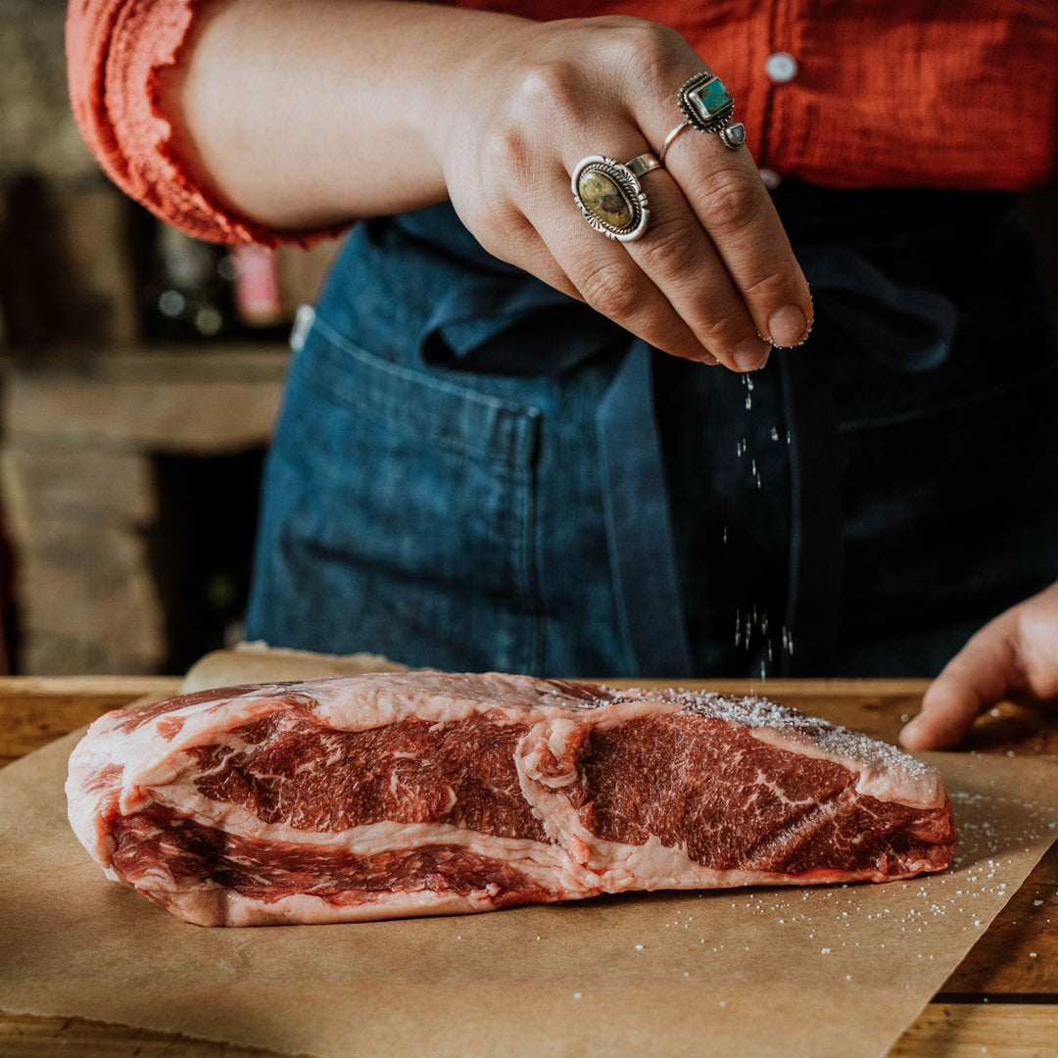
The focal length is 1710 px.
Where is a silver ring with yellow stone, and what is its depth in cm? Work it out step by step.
Position in the image: (613, 195)
Opposite edges: (597, 155), (633, 240)
Span in pixels = √((633 − 597)² + (240 − 155)²) = 92 px
Real span ≈ 3.0 cm
Depth = focal length × real span ÷ span in pixels = 1710 × 3.0 ÷ 92 = 55.8 cm
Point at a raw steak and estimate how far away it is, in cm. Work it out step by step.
Position in the image: (486, 798)
Opposite edges: (67, 793), (942, 798)
Span in pixels = √((942 − 67)² + (798 − 793)²) = 875 px
Real span ≈ 32.2 cm
Depth = focal length × real span ÷ span in pixels = 1710 × 32.2 ÷ 875 = 62.9 cm
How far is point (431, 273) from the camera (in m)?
0.83
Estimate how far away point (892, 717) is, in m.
0.78
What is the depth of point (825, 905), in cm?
62.0
